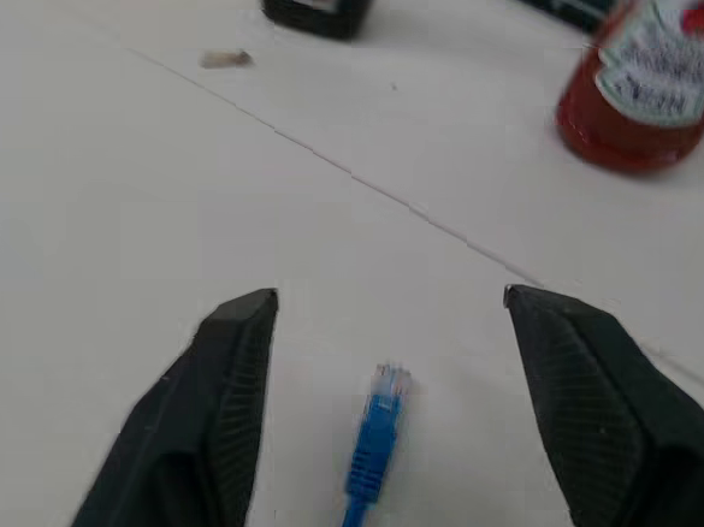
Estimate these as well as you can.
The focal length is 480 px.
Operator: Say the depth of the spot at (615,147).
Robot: 9.6 in
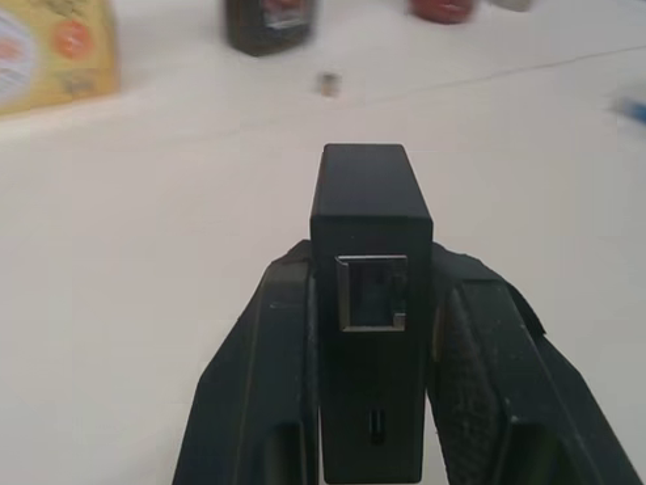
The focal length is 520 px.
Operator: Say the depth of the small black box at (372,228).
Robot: 3.1 in
